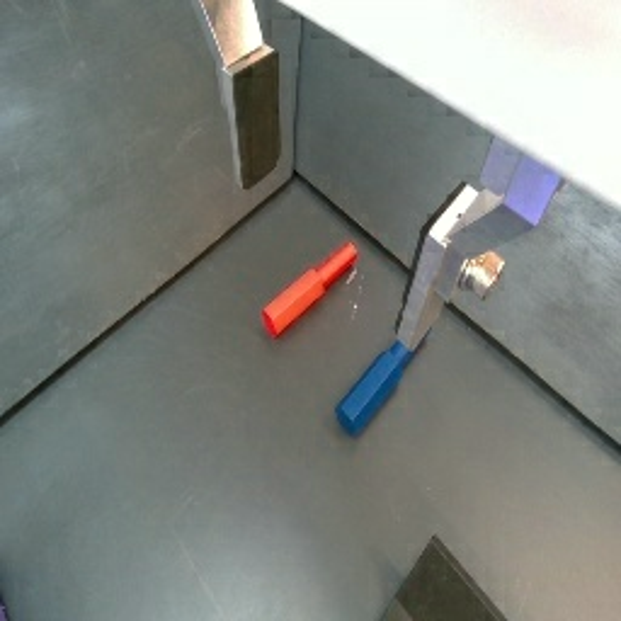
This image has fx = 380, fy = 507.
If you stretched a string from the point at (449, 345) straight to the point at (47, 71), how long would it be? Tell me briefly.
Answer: Estimated: 37.1cm.
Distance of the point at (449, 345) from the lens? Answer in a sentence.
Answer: I'd estimate 32.6cm.
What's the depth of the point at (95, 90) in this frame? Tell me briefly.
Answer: 31.8cm or so.
